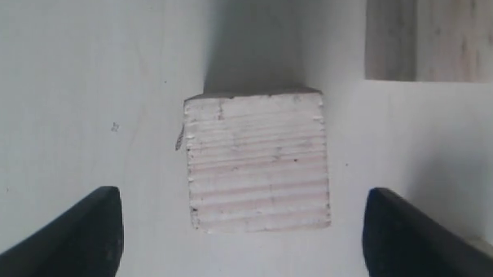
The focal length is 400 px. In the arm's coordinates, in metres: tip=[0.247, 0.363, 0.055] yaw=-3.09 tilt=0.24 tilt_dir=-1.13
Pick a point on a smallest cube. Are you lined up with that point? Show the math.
Smallest cube: pixel (257, 147)
Going straight down, the gripper lands at: (245, 188)
Offset right in the picture ≈ 0.004 m
Offset up in the picture ≈ 0.015 m
Picture right, in the arm's axes = (cos(yaw), sin(yaw)) = (cos(-3.09), sin(-3.09)) = (-0.999, -0.052)
Picture up, in the arm's axes = (-sin(yaw), cos(yaw)) = (0.052, -0.999)
Move = offset right × picture right + offset up × picture up = 0.004 × (-0.999, -0.052) + 0.015 × (0.052, -0.999) = (-0.003, -0.015) m
New position = tip + move = (0.247, 0.363) + (-0.003, -0.015) = (0.244, 0.348) m
Distance to move = √((-0.003)² + (-0.015)²) = 0.015 m
Lined up (within 0.02 m)? 0.015 < 0.02, so yes
